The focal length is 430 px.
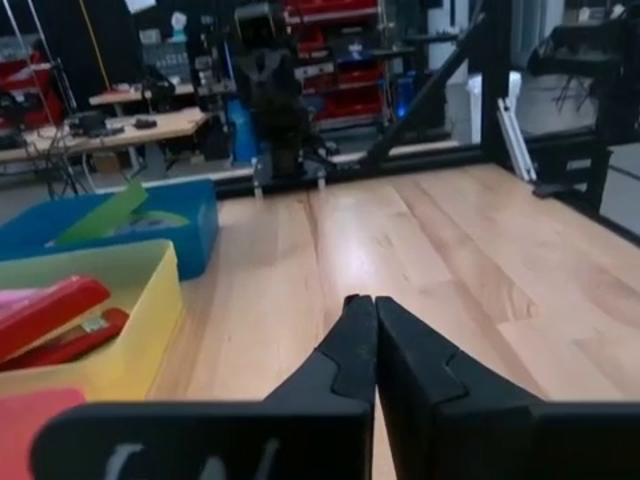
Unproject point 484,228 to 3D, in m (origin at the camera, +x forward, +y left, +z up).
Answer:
(0.519, -0.201, 0.014)

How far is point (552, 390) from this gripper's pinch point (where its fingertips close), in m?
0.240

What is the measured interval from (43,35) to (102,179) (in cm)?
174.0

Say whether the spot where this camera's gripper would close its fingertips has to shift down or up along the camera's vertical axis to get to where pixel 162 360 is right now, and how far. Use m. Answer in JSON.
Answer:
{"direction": "down", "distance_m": 0.082}

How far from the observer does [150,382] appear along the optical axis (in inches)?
13.35

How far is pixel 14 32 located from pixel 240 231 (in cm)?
467.8

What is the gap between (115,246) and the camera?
432mm

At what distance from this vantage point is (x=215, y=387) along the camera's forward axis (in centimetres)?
33.0

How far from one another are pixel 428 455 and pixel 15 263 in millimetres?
485

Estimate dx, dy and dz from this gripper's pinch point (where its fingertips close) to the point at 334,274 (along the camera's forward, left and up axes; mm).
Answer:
(354, -1, -16)

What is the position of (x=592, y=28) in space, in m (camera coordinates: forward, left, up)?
(0.735, -0.479, 0.371)

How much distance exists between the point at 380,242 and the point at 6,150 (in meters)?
2.009

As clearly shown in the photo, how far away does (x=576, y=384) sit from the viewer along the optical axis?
284mm

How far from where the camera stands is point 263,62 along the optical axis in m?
0.526

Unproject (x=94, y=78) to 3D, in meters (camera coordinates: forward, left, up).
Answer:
(4.181, 2.148, 1.542)

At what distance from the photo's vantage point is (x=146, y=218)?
0.575 meters

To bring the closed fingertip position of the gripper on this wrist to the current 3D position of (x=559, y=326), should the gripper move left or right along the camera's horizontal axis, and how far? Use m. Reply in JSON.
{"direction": "right", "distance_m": 0.180}

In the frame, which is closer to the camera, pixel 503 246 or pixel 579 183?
pixel 503 246

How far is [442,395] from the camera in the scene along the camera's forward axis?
0.059 metres

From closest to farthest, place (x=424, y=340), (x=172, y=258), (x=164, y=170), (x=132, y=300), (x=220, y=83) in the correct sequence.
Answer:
(x=424, y=340) → (x=172, y=258) → (x=132, y=300) → (x=220, y=83) → (x=164, y=170)

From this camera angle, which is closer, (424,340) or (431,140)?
(424,340)

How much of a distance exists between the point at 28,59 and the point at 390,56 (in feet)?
10.570

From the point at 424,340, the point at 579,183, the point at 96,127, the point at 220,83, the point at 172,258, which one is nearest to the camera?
the point at 424,340

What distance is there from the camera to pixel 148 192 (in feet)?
2.016

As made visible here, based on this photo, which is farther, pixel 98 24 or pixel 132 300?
pixel 98 24

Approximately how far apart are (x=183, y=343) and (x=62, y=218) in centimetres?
35.1

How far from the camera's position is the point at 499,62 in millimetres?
677
